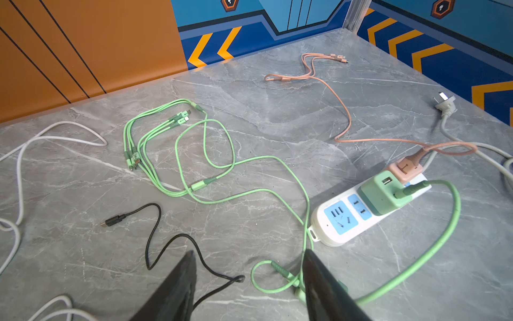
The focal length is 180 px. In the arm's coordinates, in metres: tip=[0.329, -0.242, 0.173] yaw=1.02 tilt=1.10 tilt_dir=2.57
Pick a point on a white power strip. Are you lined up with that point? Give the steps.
White power strip: at (341, 219)
Spot straight below the gripper: (245, 280)
Error right in the picture ≈ 0.126 m
Error up in the picture ≈ 0.062 m
Picture right, in the arm's axes = (cos(yaw), sin(yaw)) = (cos(1.02), sin(1.02)) = (0.523, 0.852)
Picture up, in the arm's axes = (-sin(yaw), cos(yaw)) = (-0.852, 0.523)
Move = error right × picture right + error up × picture up = 0.126 × (0.523, 0.852) + 0.062 × (-0.852, 0.523) = (0.013, 0.140) m
Goal = tip + move = (0.329, -0.242) + (0.013, 0.140) = (0.342, -0.102) m
Distance to move = √(0.013² + 0.140²) = 0.141 m
Lined up (within 0.02 m)? 0.141 ≥ 0.02, so no
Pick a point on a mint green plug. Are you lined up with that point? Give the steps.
Mint green plug: at (380, 194)
Spot straight below the gripper: (245, 280)
Error right in the picture ≈ 0.163 m
Error up in the picture ≈ 0.079 m
Picture right, in the arm's axes = (cos(yaw), sin(yaw)) = (cos(1.02), sin(1.02)) = (0.523, 0.852)
Picture up, in the arm's axes = (-sin(yaw), cos(yaw)) = (-0.852, 0.523)
Move = error right × picture right + error up × picture up = 0.163 × (0.523, 0.852) + 0.079 × (-0.852, 0.523) = (0.018, 0.180) m
Goal = tip + move = (0.329, -0.242) + (0.018, 0.180) = (0.347, -0.062) m
Distance to move = √(0.018² + 0.180²) = 0.181 m
Lined up (within 0.02 m)? 0.181 ≥ 0.02, so no
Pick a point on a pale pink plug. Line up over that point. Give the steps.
Pale pink plug: at (407, 170)
Spot straight below the gripper: (245, 280)
Error right in the picture ≈ 0.195 m
Error up in the picture ≈ 0.102 m
Picture right, in the arm's axes = (cos(yaw), sin(yaw)) = (cos(1.02), sin(1.02)) = (0.523, 0.852)
Picture up, in the arm's axes = (-sin(yaw), cos(yaw)) = (-0.852, 0.523)
Move = error right × picture right + error up × picture up = 0.195 × (0.523, 0.852) + 0.102 × (-0.852, 0.523) = (0.015, 0.219) m
Goal = tip + move = (0.329, -0.242) + (0.015, 0.219) = (0.344, -0.023) m
Distance to move = √(0.015² + 0.219²) = 0.220 m
Lined up before the move (within 0.02 m)? 0.220 ≥ 0.02, so no
